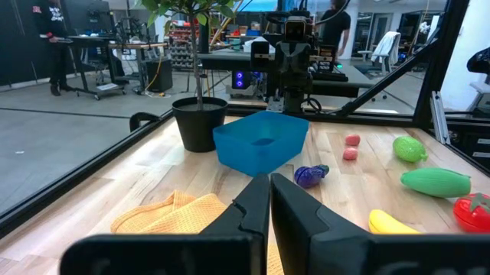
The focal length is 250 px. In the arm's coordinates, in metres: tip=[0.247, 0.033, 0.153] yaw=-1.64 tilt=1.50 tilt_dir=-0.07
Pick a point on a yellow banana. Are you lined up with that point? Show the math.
Yellow banana: pixel (383, 224)
Going straight down, the gripper lands: below the picture
Offset right in the picture ≈ 0.167 m
Offset up in the picture ≈ 0.152 m
Picture right, in the arm's axes = (cos(yaw), sin(yaw)) = (cos(-1.64), sin(-1.64)) = (-0.069, -0.998)
Picture up, in the arm's axes = (-sin(yaw), cos(yaw)) = (0.998, -0.069)
Move = offset right * picture right + offset up * picture up = 0.167 * (-0.069, -0.998) + 0.152 * (0.998, -0.069) = (0.140, -0.177) m
Target = tip + move = (0.247, 0.033) + (0.140, -0.177) = (0.387, -0.144) m
Length of the move = sqrt(0.140^2 + (-0.177)^2) = 0.226 m
Lined up (within 0.02 m)? 0.226 >= 0.02, so no
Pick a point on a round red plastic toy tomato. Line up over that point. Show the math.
Round red plastic toy tomato: pixel (472, 205)
Going straight down, the gripper lands: below the picture
Offset right in the picture ≈ 0.304 m
Offset up in the picture ≈ 0.181 m
Picture right, in the arm's axes = (cos(yaw), sin(yaw)) = (cos(-1.64), sin(-1.64)) = (-0.069, -0.998)
Picture up, in the arm's axes = (-sin(yaw), cos(yaw)) = (0.998, -0.069)
Move = offset right * picture right + offset up * picture up = 0.304 * (-0.069, -0.998) + 0.181 * (0.998, -0.069) = (0.160, -0.316) m
Target = tip + move = (0.247, 0.033) + (0.160, -0.316) = (0.407, -0.283) m
Length of the move = sqrt(0.160^2 + (-0.316)^2) = 0.354 m
Lined up to begin with (within 0.02 m)? 0.354 >= 0.02, so no
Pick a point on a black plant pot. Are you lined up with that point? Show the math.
Black plant pot: pixel (197, 122)
Going straight down, the gripper lands: below the picture
Offset right in the picture ≈ -0.115 m
Offset up in the picture ≈ 0.412 m
Picture right, in the arm's axes = (cos(yaw), sin(yaw)) = (cos(-1.64), sin(-1.64)) = (-0.069, -0.998)
Picture up, in the arm's axes = (-sin(yaw), cos(yaw)) = (0.998, -0.069)
Move = offset right * picture right + offset up * picture up = -0.115 * (-0.069, -0.998) + 0.412 * (0.998, -0.069) = (0.419, 0.086) m
Target = tip + move = (0.247, 0.033) + (0.419, 0.086) = (0.666, 0.119) m
Length of the move = sqrt(0.419^2 + 0.086^2) = 0.428 m
Lined up (within 0.02 m)? 0.428 >= 0.02, so no
